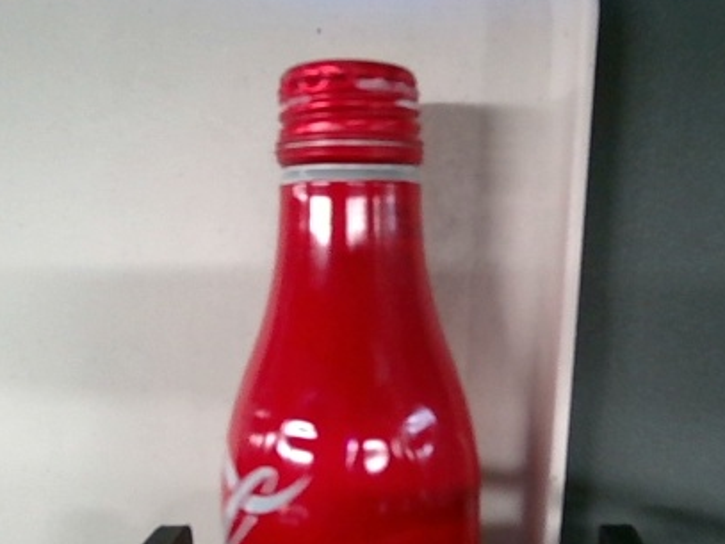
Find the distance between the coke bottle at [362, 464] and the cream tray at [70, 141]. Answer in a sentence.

From the coke bottle at [362, 464] to the cream tray at [70, 141] it is 12.1 cm.

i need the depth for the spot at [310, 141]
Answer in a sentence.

Along the camera's viewing axis, the spot at [310, 141] is 13.1 cm out.

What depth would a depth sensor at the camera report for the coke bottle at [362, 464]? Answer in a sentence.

Relative to the camera, the coke bottle at [362, 464] sits at a depth of 12.4 cm.

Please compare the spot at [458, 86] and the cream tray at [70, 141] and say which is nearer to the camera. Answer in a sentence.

For the spot at [458, 86] versus the cream tray at [70, 141], closer to the camera is the spot at [458, 86].

